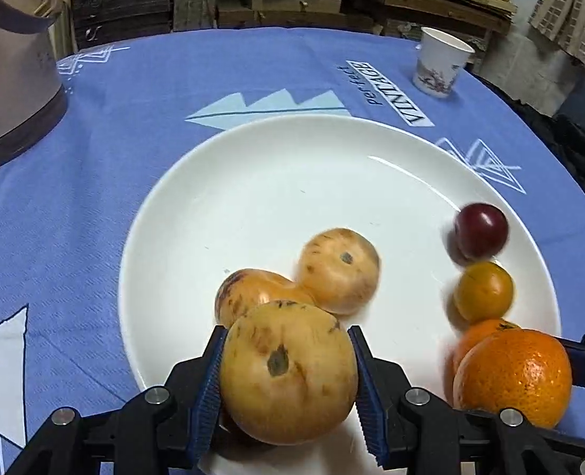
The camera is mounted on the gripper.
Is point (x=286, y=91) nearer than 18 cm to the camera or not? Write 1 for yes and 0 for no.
0
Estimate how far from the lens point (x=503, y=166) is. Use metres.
Approximately 0.302 m.
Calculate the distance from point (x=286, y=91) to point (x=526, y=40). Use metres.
I get 1.566 m.
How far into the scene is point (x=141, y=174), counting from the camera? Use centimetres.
Point (x=141, y=174) sits about 22.9 cm away.
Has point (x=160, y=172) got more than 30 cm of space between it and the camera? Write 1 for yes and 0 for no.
0
